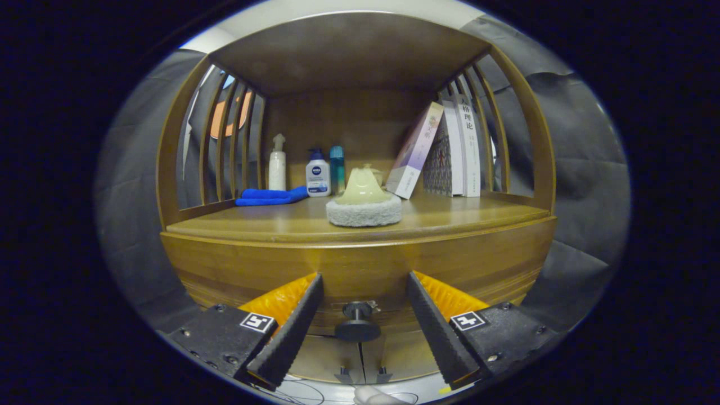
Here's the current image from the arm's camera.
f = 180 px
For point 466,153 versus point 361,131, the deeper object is point 361,131.
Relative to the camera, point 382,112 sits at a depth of 45 centimeters.
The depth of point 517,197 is 22 centimeters.
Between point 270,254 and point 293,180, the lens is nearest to point 270,254.
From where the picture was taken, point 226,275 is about 13 centimeters away.
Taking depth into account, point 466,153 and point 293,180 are 43 centimeters apart.
